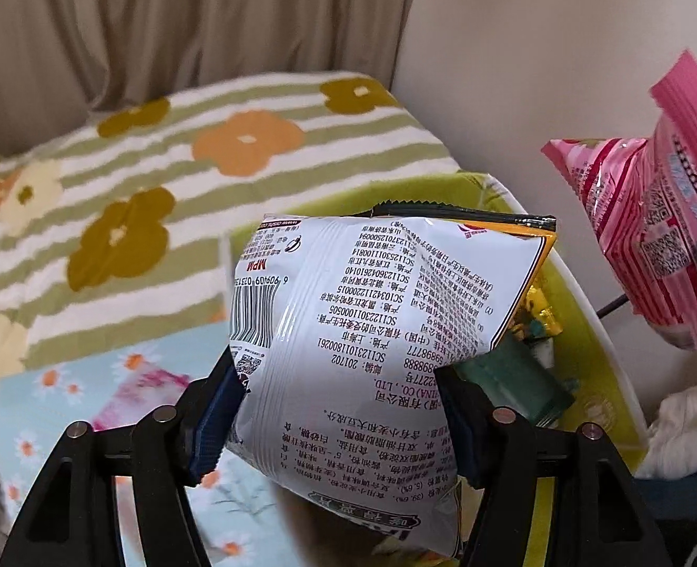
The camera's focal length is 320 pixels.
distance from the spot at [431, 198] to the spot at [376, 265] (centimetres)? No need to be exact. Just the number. 22
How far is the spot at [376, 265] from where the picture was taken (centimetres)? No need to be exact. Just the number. 8
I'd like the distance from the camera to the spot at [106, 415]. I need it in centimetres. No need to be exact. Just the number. 20
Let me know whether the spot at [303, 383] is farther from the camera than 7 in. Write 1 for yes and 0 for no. 0
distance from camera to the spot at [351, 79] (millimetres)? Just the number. 975
